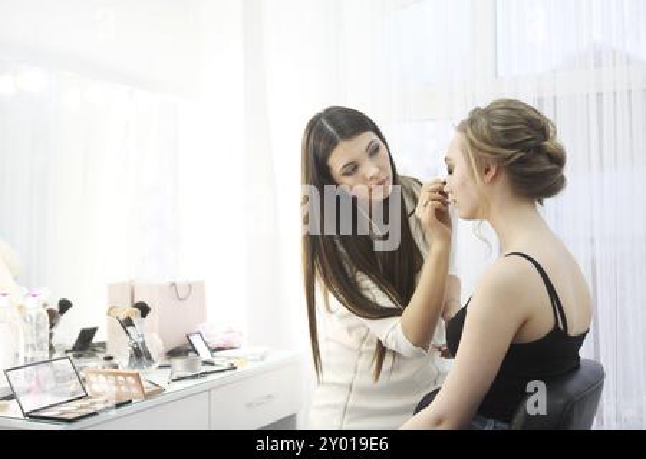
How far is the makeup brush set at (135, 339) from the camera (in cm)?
203.9
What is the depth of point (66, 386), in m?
1.668
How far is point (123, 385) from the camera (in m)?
1.731
